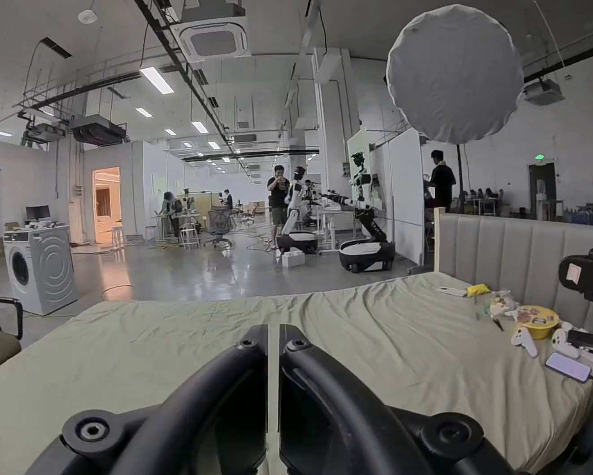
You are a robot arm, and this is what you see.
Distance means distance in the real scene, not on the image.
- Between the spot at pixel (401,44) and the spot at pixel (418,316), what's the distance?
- ~4.3 feet
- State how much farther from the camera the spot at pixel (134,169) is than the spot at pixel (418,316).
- ~17.2 feet
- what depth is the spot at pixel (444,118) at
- ~4.1 feet
